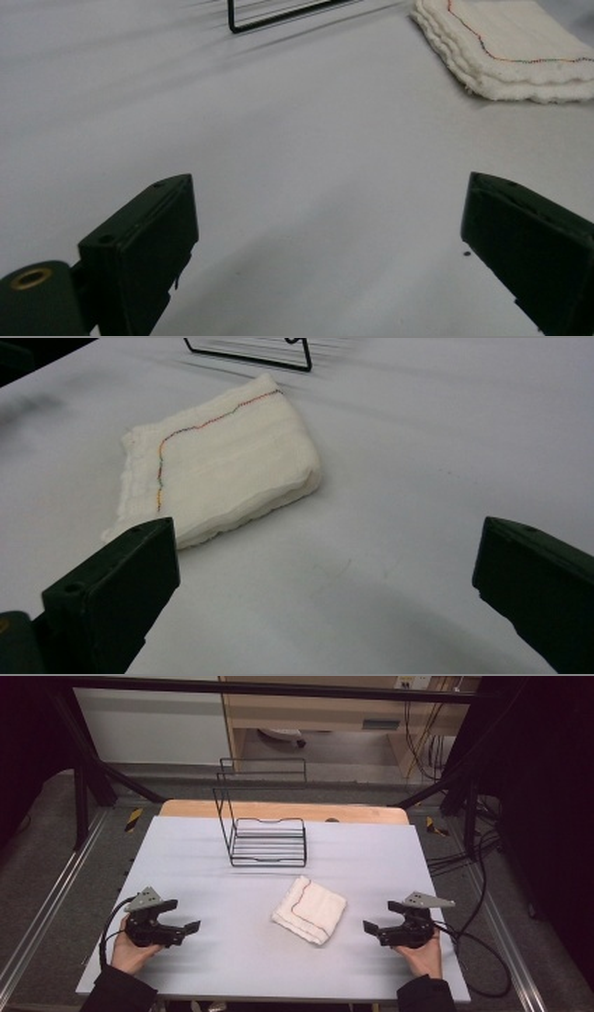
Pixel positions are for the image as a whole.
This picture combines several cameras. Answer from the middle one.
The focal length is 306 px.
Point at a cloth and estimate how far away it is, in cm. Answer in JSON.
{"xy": [220, 470], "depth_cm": 19.6}
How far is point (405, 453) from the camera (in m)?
0.193
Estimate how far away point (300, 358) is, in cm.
31.1
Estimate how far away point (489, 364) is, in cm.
23.4
